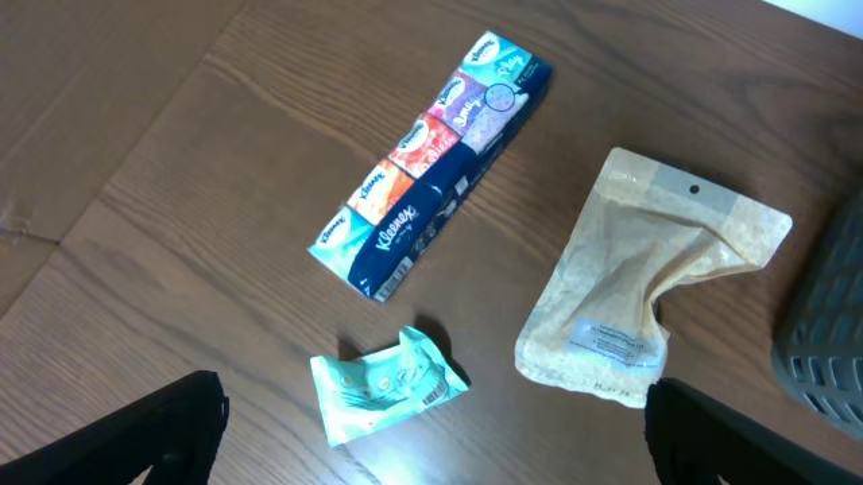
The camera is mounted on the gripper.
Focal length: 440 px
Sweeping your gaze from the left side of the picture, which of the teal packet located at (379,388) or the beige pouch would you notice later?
The beige pouch

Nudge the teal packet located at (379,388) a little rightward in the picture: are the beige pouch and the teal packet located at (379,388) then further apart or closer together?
Closer together

